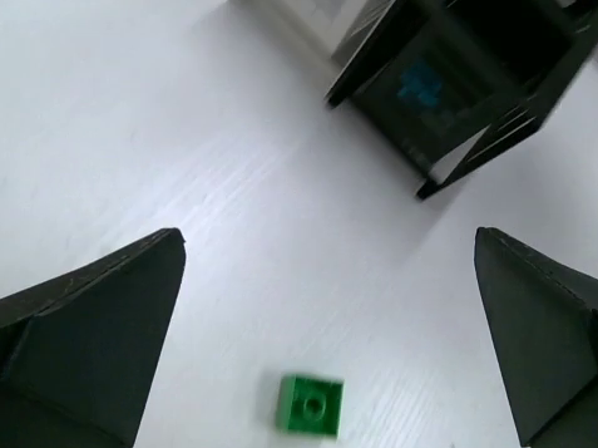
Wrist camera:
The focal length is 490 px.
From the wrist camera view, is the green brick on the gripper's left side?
Yep.

